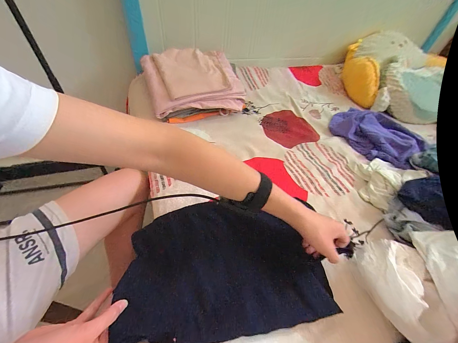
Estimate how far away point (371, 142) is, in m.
0.70
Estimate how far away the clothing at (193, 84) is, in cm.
75.4
